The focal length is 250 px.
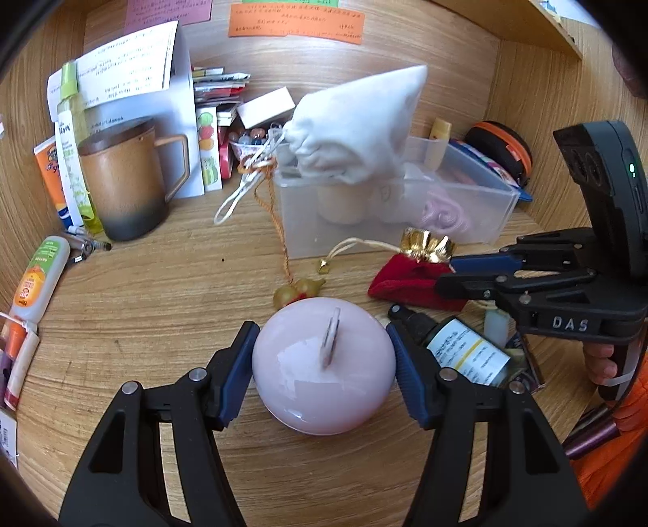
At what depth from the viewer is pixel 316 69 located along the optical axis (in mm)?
306

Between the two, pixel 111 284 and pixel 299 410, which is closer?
pixel 299 410

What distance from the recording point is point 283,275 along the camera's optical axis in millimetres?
195

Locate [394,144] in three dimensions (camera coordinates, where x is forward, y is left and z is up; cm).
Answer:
(13.6, -4.3, 7.2)

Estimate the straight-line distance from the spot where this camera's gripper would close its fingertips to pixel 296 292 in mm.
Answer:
40

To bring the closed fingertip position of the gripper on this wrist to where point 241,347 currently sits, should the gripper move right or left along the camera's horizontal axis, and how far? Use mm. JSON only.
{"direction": "left", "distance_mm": 33}

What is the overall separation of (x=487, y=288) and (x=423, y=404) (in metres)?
0.096

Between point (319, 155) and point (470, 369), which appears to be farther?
point (319, 155)

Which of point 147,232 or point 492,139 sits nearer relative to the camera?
point 147,232

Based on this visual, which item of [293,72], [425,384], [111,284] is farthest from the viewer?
[293,72]

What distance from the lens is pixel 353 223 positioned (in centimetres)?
19.6

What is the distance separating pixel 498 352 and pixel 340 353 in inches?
3.49

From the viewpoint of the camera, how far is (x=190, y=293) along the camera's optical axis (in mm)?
170

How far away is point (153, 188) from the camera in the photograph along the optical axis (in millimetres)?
200

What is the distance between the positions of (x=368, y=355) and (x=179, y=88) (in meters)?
0.288

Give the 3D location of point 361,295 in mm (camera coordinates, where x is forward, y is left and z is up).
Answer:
(187, -28, -26)

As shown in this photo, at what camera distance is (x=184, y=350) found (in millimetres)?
136

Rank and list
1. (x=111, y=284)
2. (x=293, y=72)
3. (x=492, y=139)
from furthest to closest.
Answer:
1. (x=492, y=139)
2. (x=293, y=72)
3. (x=111, y=284)

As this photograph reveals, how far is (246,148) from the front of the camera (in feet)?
0.915

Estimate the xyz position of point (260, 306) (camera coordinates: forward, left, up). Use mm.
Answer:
(170, 45, -31)

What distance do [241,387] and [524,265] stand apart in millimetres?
195

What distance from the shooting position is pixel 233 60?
262mm

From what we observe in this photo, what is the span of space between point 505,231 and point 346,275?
0.273 m

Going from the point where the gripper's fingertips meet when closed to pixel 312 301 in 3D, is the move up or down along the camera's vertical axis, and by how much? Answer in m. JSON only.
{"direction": "up", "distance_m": 0.018}

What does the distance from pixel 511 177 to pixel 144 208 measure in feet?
1.763

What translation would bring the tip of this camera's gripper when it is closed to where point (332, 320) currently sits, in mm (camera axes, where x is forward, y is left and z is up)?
(-43, -3, 14)

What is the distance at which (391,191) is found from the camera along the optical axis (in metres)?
0.179
